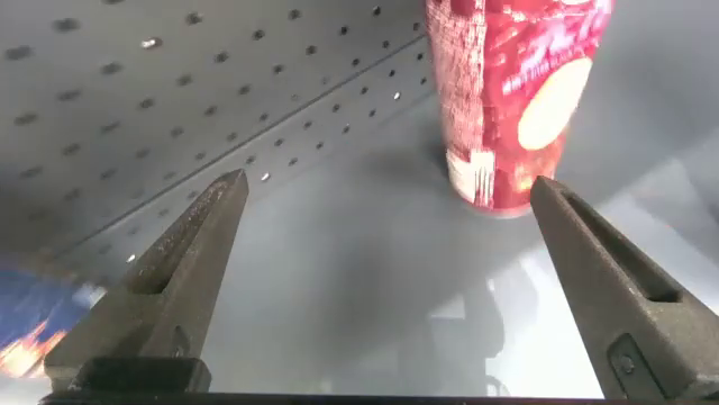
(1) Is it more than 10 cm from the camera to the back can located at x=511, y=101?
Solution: yes
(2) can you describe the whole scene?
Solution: two dark gripper fingers reach in from the bottom corners over a smooth grey surface. a red container with a pale oval and a barcode-like patch stands near the top, partly cut off by the edge of the photo. a grey panel full of small holes runs along the upper left, and something blue and orange peeks in at the lower left.
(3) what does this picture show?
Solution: a red can-like item standing on a shiny grey surface, seen between two dark gripper fingers.
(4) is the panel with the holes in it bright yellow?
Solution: no, it's grey
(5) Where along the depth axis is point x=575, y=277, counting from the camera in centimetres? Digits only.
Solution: 10.0
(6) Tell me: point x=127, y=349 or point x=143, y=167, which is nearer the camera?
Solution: point x=127, y=349
